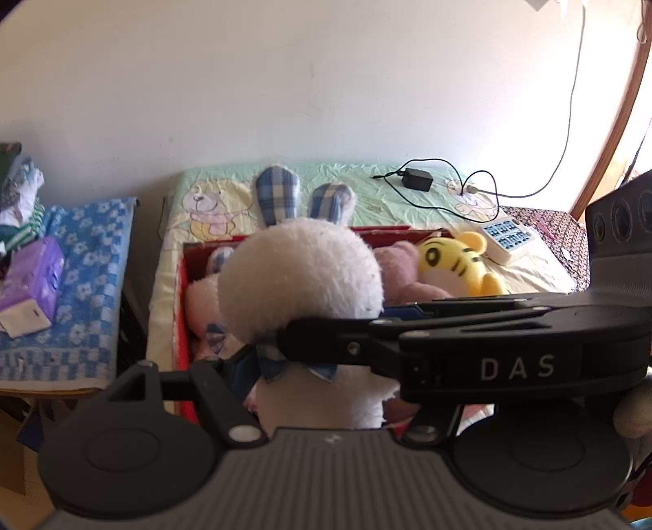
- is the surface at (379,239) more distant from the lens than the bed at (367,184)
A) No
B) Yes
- A
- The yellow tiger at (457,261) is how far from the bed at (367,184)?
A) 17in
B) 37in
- A
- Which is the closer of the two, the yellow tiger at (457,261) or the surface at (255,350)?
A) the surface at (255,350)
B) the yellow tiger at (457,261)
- A
